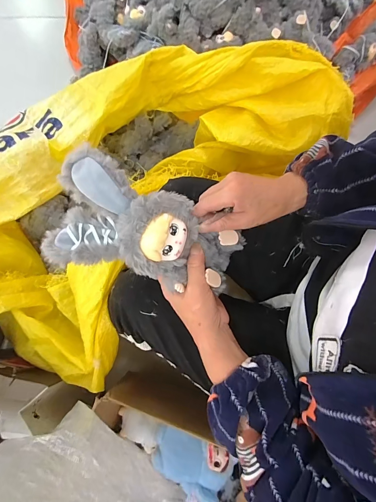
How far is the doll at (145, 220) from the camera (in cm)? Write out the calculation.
Edges: (63, 163), (243, 247)
Physical size ~ 22.5 cm
Apparent size = sqrt((243 - 63)**2 + (247 - 163)**2) = 199 px
Focal length ~ 280 px
Distance from the camera = focal length * physical size / apparent size = 280 * 22.5 / 199 = 31.7 cm
